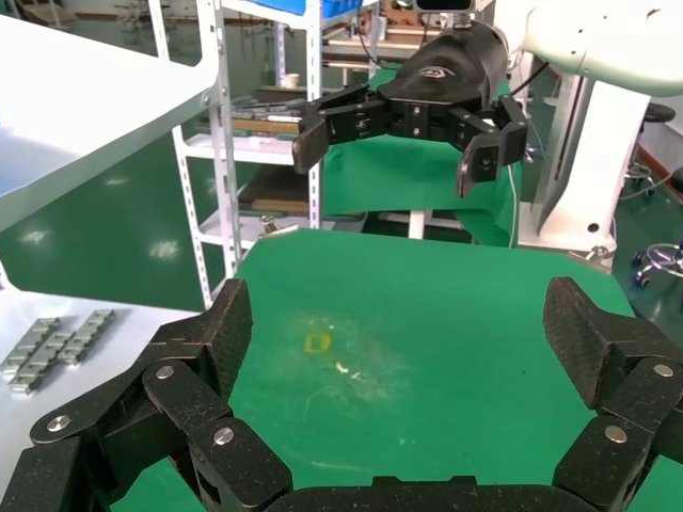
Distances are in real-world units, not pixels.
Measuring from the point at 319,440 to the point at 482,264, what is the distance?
421 millimetres

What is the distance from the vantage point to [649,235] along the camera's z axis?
254.8cm

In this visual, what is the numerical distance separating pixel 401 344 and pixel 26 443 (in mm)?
491

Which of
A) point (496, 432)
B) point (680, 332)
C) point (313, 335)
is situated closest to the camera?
point (496, 432)

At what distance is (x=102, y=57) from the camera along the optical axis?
2.498 ft

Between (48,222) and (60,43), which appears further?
(48,222)

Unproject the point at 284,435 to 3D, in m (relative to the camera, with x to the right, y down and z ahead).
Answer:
(-0.058, 0.185, 0.479)

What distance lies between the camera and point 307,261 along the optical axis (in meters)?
0.752

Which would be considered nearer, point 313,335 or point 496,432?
point 496,432

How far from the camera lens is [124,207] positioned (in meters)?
2.677

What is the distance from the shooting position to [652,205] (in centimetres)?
286.3

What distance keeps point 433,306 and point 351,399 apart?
206 mm

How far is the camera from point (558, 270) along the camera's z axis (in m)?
0.750

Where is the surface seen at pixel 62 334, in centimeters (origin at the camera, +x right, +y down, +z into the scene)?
(-44.3, 12.5, 75.5)

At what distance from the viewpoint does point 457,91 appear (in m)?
0.353

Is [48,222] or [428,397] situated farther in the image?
[48,222]

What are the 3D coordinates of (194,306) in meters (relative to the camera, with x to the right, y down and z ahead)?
(-0.613, 0.213, 1.977)

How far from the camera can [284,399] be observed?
1.703ft

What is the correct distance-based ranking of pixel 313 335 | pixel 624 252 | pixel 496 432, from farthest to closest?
1. pixel 624 252
2. pixel 313 335
3. pixel 496 432

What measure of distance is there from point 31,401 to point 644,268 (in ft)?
8.051

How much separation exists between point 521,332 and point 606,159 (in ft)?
4.810

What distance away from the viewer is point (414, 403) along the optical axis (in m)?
0.514

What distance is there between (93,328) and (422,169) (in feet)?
3.243
